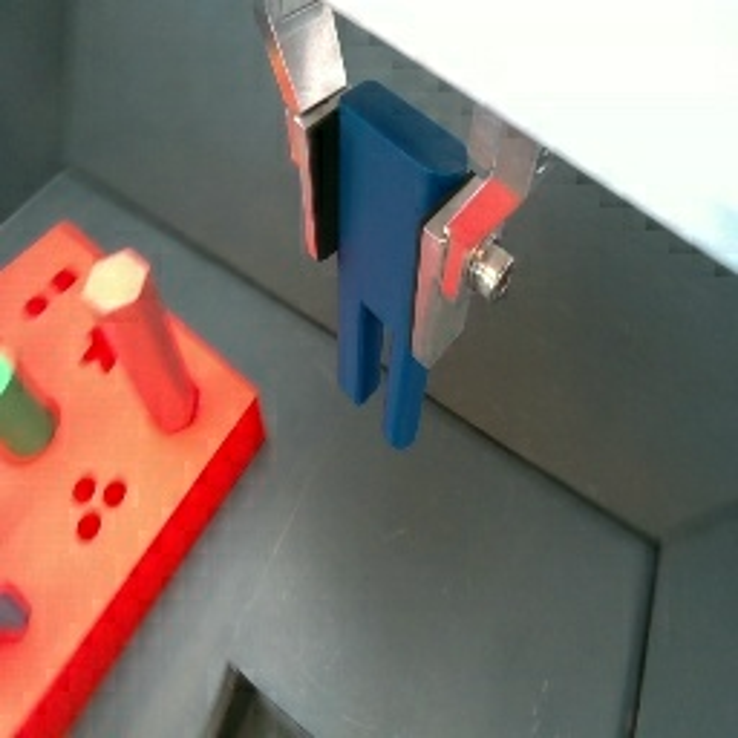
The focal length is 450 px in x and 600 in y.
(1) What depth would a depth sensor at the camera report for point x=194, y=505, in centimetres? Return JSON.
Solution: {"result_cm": 30.8}
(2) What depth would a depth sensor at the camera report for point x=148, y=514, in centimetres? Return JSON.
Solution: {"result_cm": 28.5}
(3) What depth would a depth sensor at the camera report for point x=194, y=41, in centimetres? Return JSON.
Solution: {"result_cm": 41.6}
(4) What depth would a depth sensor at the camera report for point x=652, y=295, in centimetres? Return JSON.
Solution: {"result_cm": 31.3}
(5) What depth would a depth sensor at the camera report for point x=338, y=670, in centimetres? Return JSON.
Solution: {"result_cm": 29.7}
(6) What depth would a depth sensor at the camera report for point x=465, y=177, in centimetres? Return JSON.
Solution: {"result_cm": 10.9}
